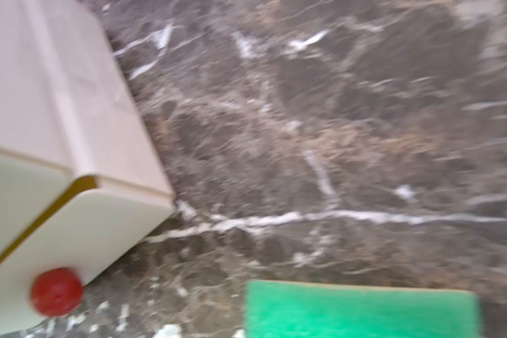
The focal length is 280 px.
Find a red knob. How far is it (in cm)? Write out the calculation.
Location: (56, 291)
Endpoints: (49, 271), (63, 314)
Apparent size = sqrt((63 - 49)^2 + (314 - 271)^2) = 45 px
Physical size ≈ 3.0 cm
Distance = focal length * physical size / apparent size = 280 * 3.0 / 45 = 18.7 cm
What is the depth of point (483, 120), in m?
0.15
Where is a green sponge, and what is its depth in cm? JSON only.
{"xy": [415, 329], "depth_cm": 14.4}
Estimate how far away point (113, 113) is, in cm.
19.9
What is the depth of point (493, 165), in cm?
14.4
